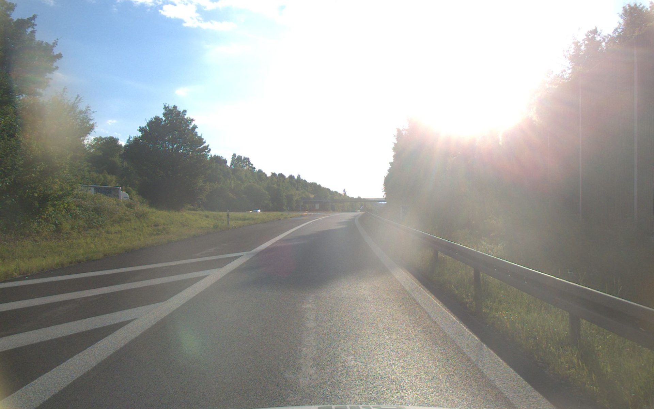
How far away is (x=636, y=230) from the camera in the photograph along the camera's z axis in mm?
11865

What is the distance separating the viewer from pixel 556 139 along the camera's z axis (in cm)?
1899

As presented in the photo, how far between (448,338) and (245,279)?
499cm

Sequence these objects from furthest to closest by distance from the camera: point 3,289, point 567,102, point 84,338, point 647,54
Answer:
point 567,102 > point 647,54 > point 3,289 > point 84,338

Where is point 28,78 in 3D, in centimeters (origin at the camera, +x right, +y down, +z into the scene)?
(-1062, -407, 1920)

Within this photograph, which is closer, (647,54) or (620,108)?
(647,54)

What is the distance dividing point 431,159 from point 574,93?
4018 centimetres

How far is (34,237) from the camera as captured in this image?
17668mm

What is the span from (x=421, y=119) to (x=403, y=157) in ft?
14.9

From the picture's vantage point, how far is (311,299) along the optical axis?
8717mm

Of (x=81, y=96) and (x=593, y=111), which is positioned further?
(x=81, y=96)

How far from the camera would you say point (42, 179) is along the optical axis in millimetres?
18924

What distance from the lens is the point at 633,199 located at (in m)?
12.3

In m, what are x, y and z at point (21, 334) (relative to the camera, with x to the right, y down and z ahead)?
(-3.44, 1.40, 6.08)

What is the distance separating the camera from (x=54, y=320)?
22.5ft

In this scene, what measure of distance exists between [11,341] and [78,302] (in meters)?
2.25

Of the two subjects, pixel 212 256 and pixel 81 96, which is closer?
pixel 212 256

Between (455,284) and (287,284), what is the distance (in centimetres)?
303

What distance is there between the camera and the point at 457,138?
58573 millimetres

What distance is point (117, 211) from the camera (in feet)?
83.3

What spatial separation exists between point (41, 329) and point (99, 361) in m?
1.72

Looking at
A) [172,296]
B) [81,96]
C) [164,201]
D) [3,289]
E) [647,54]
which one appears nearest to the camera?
[172,296]

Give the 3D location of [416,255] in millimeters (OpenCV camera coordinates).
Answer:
(2291, 1401, 14919)
